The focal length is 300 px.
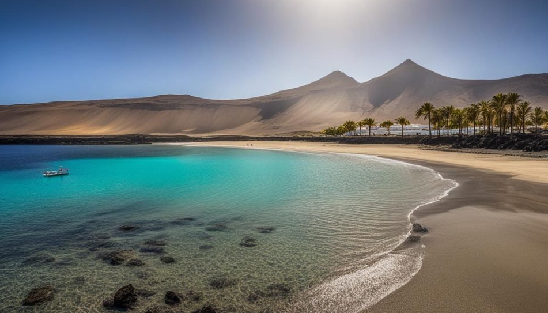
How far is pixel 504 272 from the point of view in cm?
624

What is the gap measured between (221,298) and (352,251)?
12.7 ft

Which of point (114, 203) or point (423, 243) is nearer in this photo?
point (423, 243)

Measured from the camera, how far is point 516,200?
12.6 meters

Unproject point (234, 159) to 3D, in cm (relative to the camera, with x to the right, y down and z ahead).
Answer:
(-547, 50, 4125)

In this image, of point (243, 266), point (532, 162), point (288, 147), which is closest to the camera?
point (243, 266)

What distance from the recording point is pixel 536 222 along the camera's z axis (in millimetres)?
9460

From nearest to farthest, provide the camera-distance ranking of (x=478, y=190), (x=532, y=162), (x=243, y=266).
1. (x=243, y=266)
2. (x=478, y=190)
3. (x=532, y=162)

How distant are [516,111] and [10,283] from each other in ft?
243

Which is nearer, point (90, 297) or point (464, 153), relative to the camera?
point (90, 297)

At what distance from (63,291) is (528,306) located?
9.21 m

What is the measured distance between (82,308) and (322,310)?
480 centimetres

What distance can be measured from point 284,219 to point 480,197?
9407mm

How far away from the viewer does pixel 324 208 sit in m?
13.3

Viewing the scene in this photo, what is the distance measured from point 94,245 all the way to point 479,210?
1381 centimetres

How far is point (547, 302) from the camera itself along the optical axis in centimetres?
506

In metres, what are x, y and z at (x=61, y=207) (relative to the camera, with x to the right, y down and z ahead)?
(-10.70, 2.57, 15.30)

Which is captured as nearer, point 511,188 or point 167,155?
point 511,188

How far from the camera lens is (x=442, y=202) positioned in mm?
12991

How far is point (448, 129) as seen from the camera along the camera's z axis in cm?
6670

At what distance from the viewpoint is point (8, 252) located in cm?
917

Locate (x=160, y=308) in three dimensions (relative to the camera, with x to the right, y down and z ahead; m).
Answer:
(-2.21, 2.96, 5.84)

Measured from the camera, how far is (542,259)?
22.2 feet
